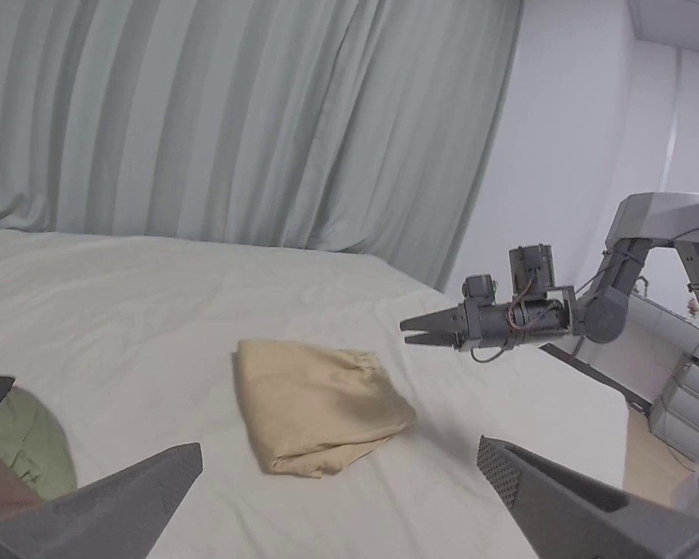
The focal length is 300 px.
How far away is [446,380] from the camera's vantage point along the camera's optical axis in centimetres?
61.3

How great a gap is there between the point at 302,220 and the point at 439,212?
1.022m

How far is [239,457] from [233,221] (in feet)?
3.538

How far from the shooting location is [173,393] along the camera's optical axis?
14.37 inches

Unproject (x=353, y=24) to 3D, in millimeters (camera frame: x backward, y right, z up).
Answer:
(-1115, 31, 1158)

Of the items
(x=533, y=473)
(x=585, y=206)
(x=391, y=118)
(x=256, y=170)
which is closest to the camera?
(x=533, y=473)

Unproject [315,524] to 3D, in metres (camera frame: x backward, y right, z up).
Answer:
(-0.258, -0.034, -0.263)

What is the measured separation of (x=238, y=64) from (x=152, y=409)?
120.4 centimetres

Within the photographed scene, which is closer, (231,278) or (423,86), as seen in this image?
(231,278)

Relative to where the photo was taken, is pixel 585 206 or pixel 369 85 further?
pixel 585 206

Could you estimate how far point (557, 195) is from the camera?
5.961 ft

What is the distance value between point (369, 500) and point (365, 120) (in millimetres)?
1489

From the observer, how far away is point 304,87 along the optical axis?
116.6 centimetres

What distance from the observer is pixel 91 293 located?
1.677 ft

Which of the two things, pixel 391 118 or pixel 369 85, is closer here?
pixel 369 85

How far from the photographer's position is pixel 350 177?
1.460 meters

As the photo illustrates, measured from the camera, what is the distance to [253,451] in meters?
0.325

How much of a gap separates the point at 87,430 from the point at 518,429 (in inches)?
28.06

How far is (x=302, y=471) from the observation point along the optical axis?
1.013ft

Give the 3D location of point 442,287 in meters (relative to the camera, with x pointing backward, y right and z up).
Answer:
(-2.276, 0.728, -0.060)

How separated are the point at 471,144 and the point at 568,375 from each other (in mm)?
1616

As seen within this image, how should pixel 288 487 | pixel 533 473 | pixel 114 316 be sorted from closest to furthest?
pixel 533 473
pixel 288 487
pixel 114 316

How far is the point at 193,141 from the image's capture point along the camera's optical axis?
0.982 m
